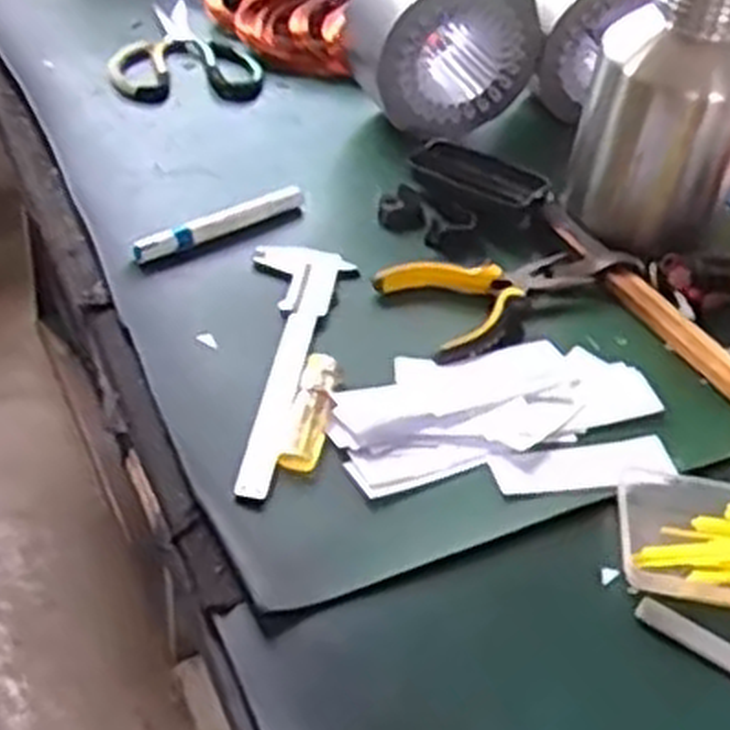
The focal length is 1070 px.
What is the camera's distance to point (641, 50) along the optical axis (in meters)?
0.746

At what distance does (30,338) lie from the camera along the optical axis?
1.705 meters

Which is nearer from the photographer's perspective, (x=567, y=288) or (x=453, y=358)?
(x=453, y=358)

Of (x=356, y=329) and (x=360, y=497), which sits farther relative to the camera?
(x=356, y=329)

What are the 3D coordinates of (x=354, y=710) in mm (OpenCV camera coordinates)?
(-5, 161, 513)

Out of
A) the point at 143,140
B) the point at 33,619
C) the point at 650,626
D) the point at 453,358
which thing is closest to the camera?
the point at 650,626

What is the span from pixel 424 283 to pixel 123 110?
13.04 inches

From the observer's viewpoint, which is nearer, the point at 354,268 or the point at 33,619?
the point at 354,268

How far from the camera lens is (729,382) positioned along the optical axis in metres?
0.705

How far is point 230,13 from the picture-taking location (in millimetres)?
1033

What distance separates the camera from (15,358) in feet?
5.514

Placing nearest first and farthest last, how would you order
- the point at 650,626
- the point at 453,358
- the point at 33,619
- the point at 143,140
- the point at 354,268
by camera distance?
the point at 650,626, the point at 453,358, the point at 354,268, the point at 143,140, the point at 33,619

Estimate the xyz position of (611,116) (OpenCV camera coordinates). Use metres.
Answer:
(0.181, -0.183, 0.772)

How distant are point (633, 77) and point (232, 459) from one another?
0.400 m

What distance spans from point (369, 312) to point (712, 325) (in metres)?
0.245

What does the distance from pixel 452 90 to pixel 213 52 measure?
0.231 metres

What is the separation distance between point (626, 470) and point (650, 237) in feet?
0.774

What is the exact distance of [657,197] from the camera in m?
0.775

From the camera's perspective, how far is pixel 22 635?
1.366 m

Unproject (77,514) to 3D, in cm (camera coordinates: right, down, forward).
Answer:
(-39.1, 20.2, 148.2)

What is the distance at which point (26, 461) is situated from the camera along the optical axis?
1.590 meters

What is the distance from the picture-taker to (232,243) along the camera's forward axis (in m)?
0.771

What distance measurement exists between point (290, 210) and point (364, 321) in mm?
129
